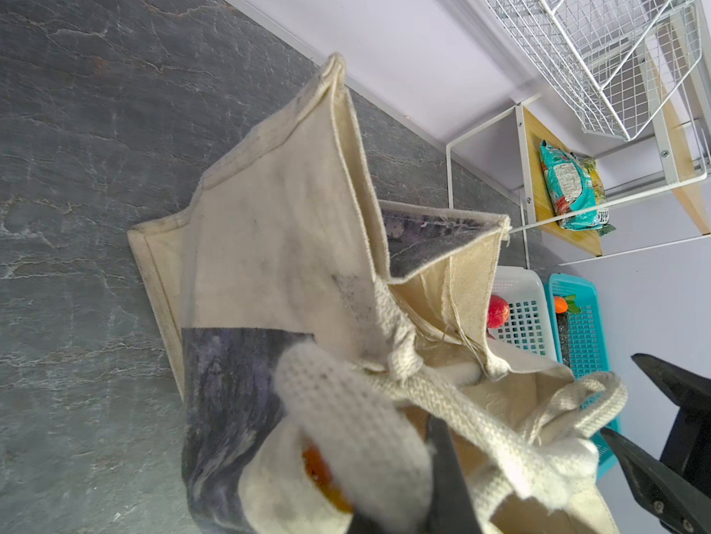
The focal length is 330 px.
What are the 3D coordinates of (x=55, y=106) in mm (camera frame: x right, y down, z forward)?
(-253, -129, 321)

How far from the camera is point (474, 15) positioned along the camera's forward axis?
42.1 centimetres

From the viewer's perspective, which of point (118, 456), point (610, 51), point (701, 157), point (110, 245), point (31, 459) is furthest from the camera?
point (701, 157)

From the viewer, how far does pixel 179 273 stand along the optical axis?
1.112ft

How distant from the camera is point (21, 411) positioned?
281 mm

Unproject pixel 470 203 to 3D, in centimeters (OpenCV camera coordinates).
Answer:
(24.4, -12.4, 65.1)

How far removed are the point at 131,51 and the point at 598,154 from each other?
787 millimetres

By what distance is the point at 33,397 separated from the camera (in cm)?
28.5

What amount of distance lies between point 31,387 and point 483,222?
34.3 cm

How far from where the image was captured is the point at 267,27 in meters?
0.450

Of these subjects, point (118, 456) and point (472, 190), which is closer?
point (118, 456)

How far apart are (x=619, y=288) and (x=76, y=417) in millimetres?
946

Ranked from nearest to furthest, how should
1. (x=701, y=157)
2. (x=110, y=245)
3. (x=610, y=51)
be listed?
(x=110, y=245), (x=610, y=51), (x=701, y=157)

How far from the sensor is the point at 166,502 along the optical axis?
314 mm

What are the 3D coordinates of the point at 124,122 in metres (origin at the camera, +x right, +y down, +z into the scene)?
(-0.215, -0.129, 0.346)

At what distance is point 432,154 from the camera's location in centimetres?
60.7

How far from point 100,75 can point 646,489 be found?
0.548 m

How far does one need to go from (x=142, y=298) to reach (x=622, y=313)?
903mm

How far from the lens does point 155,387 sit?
324mm

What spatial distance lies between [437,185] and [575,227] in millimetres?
254

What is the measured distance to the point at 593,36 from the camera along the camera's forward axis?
405mm

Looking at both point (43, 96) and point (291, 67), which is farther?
point (291, 67)
